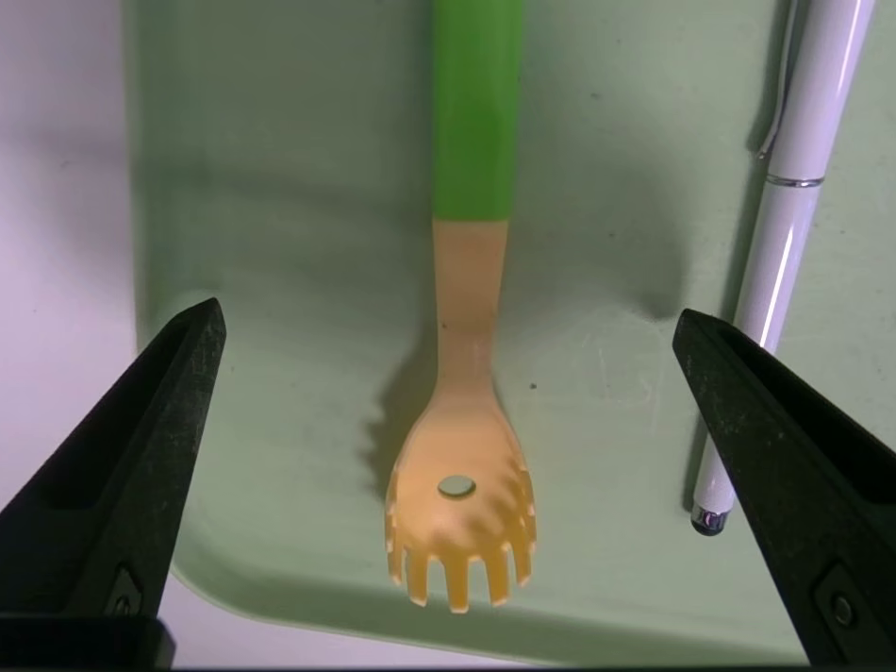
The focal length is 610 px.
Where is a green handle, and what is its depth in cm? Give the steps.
Position in the image: (470, 142)
Edge pixels: (435, 110), (516, 110)
Size in pixels = 516 - 435 = 81 px
Real size ≈ 1.4 cm
Depth = focal length × real size / size in pixels = 610 × 1.4 / 81 = 10.5 cm
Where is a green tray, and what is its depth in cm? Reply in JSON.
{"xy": [281, 86], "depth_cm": 11.4}
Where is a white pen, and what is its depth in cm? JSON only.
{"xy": [767, 303], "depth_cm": 12.2}
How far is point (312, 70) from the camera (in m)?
0.11
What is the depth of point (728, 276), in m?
0.13
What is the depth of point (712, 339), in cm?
10.8
